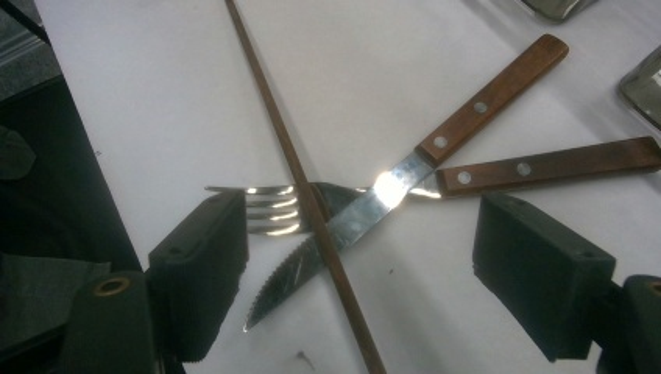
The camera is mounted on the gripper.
Query: Give the depth of the spot at (513,145) relative to the camera. Give it in millimeters. Format: JSON
Result: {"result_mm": 164}
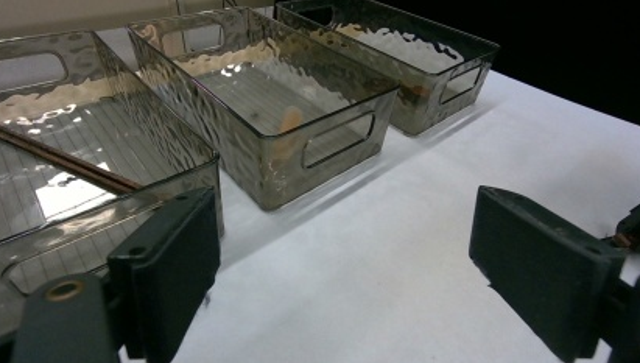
Query: Give the depth of the spot at (441,312) relative to the camera. Give it in millimeters. Format: JSON
Result: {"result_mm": 228}
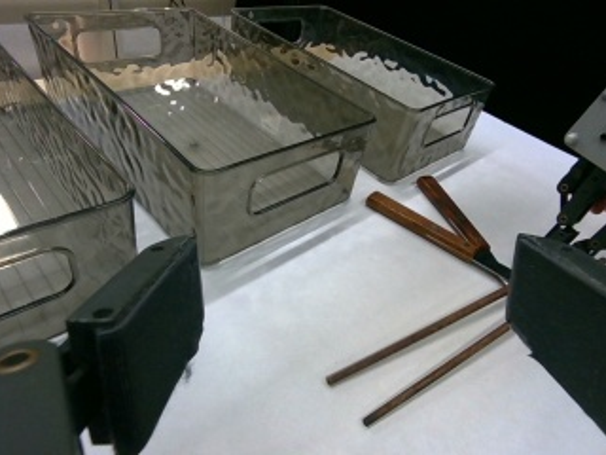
Query: Give the depth of the spot at (154,239) relative to the camera. Give it in millimeters. Format: JSON
Result: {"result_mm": 280}
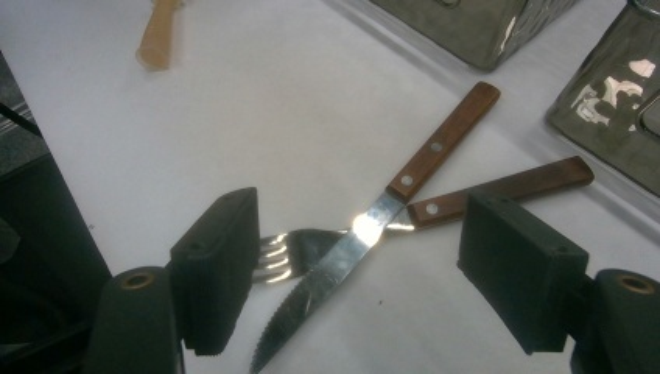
Query: Give the depth of the spot at (119,211) relative to the camera. Give it in millimeters. Format: JSON
Result: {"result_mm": 193}
